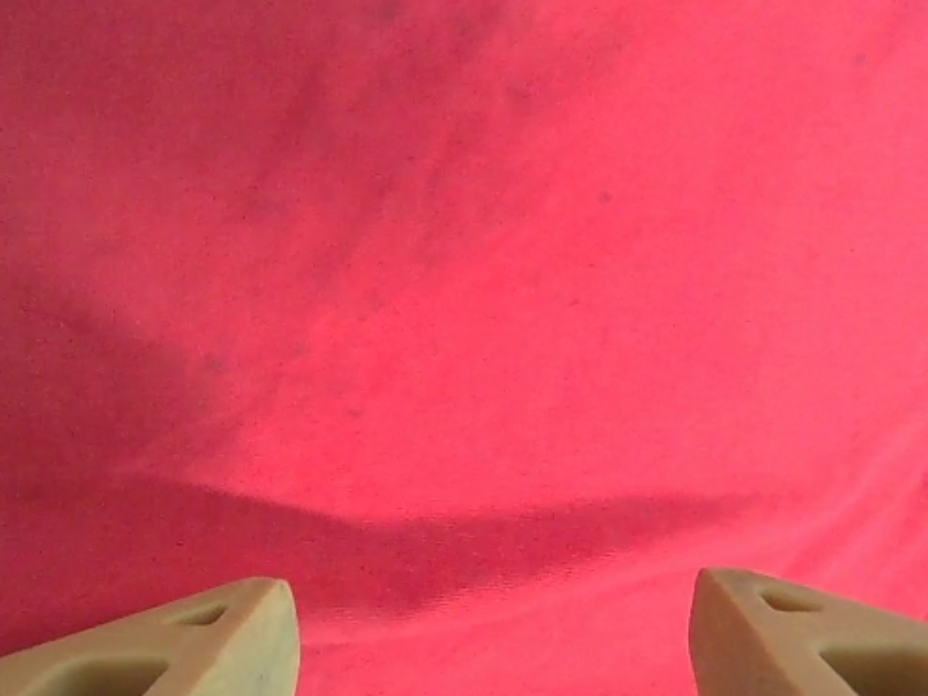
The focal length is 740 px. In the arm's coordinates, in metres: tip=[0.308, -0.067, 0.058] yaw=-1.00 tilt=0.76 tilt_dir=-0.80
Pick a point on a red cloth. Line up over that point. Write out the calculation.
Red cloth: pixel (470, 263)
Going straight down, the gripper lands at: (306, 474)
Gap right in the picture ≈ 0.036 m
Gap up in the picture ≈ 0.032 m
Picture right, in the arm's axes = (cos(yaw), sin(yaw)) = (cos(-1.00), sin(-1.00)) = (0.540, -0.841)
Picture up, in the arm's axes = (-sin(yaw), cos(yaw)) = (0.841, 0.540)
Move = gap right · picture right + gap up · picture up = 0.036 · (0.540, -0.841) + 0.032 · (0.841, 0.540) = (0.046, -0.013) m
Goal = tip + move = (0.308, -0.067) + (0.046, -0.013) = (0.354, -0.080) m
Distance to move = √(0.046² + (-0.013)²) = 0.048 m
Lined up before moving (within 0.02 m)? 0.048 ≥ 0.02, so no
